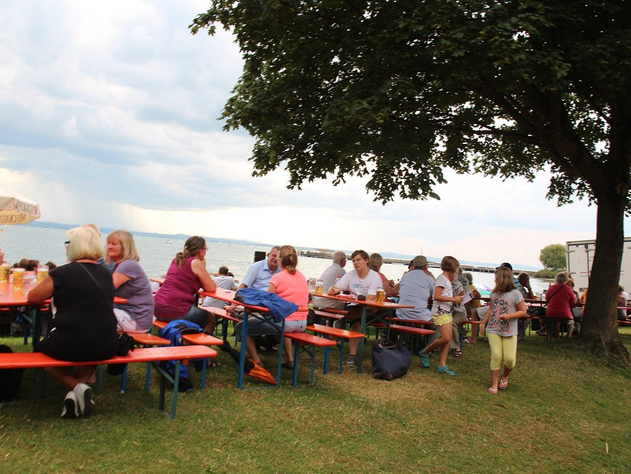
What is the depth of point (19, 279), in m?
5.121
